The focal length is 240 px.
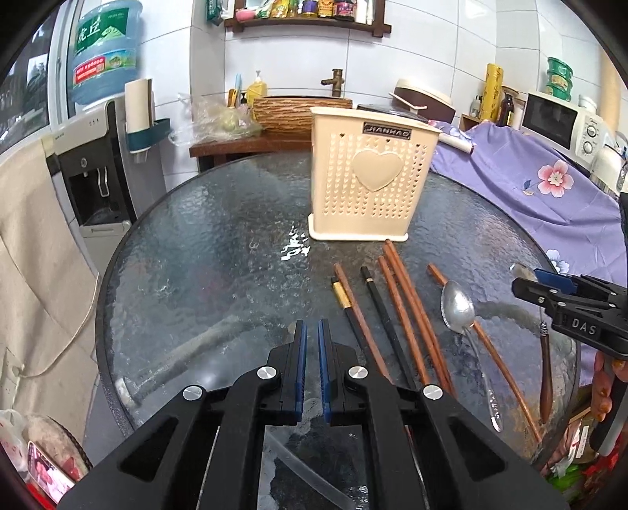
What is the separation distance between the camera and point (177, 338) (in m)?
0.18

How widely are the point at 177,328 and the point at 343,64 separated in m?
1.25

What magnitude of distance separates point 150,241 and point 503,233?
2.015 ft

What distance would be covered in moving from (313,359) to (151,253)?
0.819 ft

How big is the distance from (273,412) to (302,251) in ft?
0.75

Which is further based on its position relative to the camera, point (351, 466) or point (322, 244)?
point (322, 244)

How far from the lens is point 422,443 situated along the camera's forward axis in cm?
5.2

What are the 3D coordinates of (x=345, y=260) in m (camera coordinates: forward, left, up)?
(0.276, -0.037, 0.004)

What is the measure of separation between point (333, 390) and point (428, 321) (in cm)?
16.6

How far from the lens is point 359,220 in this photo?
11.38 inches

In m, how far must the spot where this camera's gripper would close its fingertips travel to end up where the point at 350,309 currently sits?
0.09

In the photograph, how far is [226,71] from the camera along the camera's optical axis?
0.84 meters

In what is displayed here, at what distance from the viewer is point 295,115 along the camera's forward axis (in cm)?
68.5

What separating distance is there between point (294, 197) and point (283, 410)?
36.3 centimetres

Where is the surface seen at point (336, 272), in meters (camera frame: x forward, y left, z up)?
(0.254, -0.024, -0.009)

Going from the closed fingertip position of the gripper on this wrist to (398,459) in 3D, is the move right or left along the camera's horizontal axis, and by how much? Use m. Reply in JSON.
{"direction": "right", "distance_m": 0.021}

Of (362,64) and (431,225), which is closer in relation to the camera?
(431,225)

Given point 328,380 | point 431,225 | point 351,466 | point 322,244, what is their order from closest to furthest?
point 328,380
point 351,466
point 322,244
point 431,225

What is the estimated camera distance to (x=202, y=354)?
0.583 feet

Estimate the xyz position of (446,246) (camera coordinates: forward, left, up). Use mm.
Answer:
(313, -194, 26)

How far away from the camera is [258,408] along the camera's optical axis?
61mm

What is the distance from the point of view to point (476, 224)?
1.231 ft

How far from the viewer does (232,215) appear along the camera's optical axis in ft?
1.12

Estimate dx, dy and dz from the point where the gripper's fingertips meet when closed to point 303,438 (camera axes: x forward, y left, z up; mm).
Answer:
(4, 7, -85)

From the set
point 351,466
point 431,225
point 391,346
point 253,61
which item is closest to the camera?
point 351,466

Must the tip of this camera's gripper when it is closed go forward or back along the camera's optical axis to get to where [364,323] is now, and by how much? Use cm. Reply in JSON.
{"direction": "forward", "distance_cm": 7.2}

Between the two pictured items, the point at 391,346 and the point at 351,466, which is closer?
the point at 351,466
